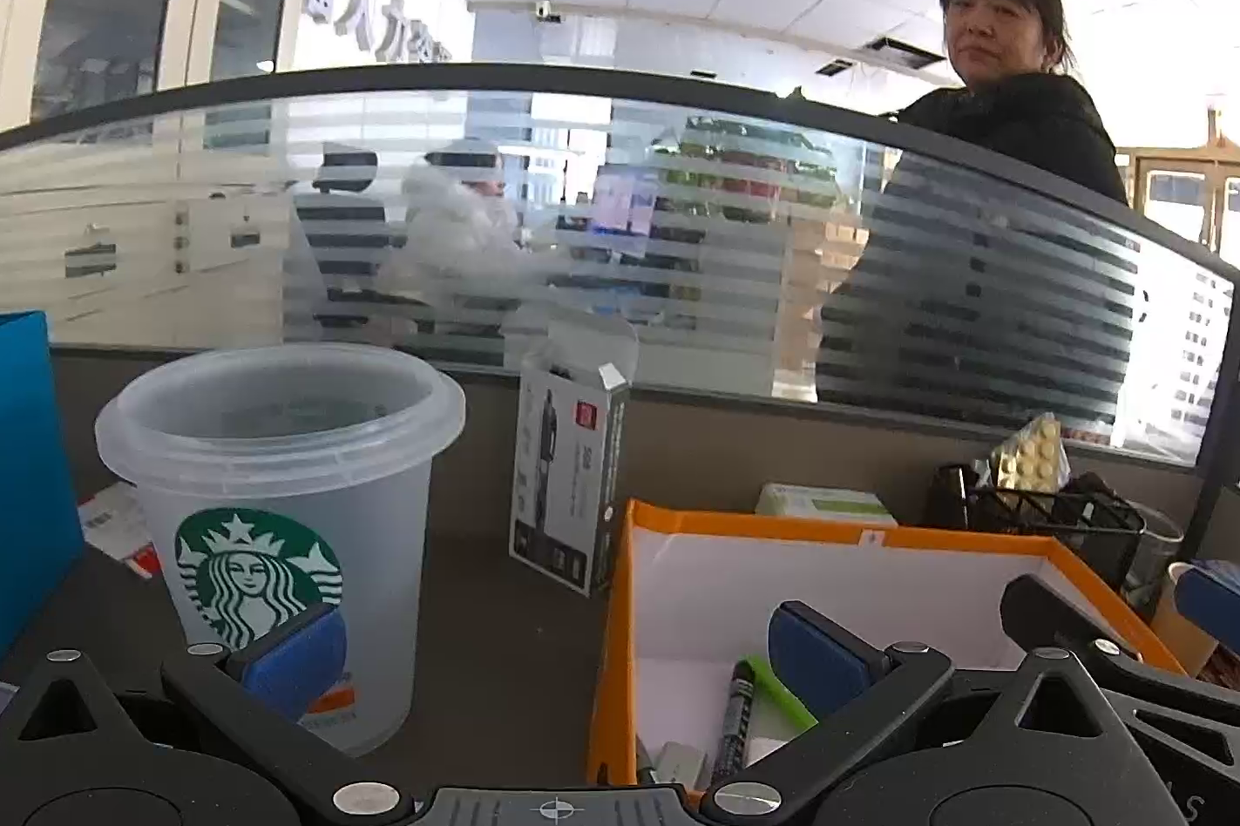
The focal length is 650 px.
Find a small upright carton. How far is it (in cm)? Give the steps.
Pixel: (566, 484)
Edges: (555, 579), (584, 314)
Size in pixels = √((584 − 555)² + (579 − 314)²) = 267 px
Physical size ≈ 18.2 cm
Depth = focal length × physical size ÷ size in pixels = 650 × 18.2 ÷ 267 = 44.3 cm
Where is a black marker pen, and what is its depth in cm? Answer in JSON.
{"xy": [735, 707], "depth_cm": 31.8}
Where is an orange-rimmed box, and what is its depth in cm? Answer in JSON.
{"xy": [837, 532], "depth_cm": 33.4}
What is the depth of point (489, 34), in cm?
401.9
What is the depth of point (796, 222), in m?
0.410
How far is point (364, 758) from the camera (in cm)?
28.6
